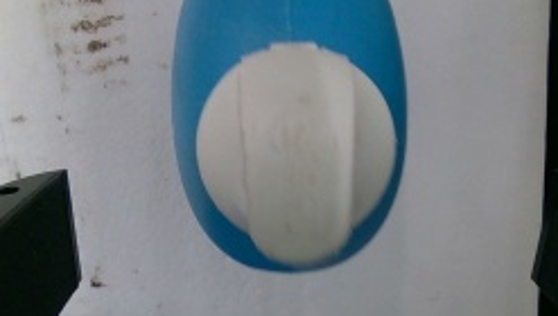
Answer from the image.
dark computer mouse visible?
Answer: No
In this picture, how far from the camera is the cap at (297, 172)? Give it in centimetres. Leave out the unit.
Answer: 8.5
